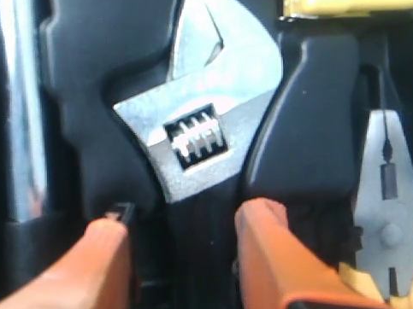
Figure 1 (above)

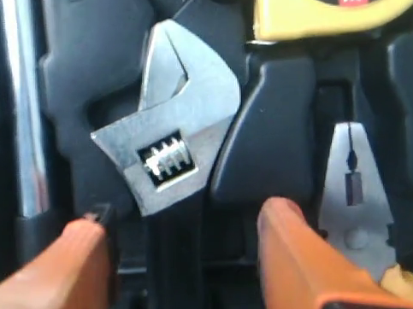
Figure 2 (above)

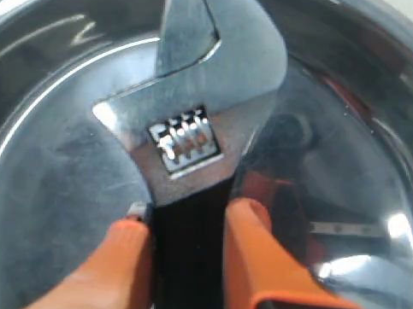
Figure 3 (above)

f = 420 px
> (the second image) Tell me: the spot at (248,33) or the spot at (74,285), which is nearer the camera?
spot at (74,285)
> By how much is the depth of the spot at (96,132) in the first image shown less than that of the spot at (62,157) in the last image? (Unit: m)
0.078
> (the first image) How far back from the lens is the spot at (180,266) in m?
0.120
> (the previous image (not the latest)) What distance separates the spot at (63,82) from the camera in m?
0.111
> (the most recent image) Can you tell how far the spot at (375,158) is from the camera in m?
0.162
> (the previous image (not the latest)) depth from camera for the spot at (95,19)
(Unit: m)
0.109
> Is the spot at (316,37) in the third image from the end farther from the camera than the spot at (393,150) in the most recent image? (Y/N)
N
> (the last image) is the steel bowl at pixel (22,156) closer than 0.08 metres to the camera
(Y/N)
N
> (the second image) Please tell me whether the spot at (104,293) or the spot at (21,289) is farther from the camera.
spot at (104,293)
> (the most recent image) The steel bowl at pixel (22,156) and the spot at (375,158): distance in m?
0.149
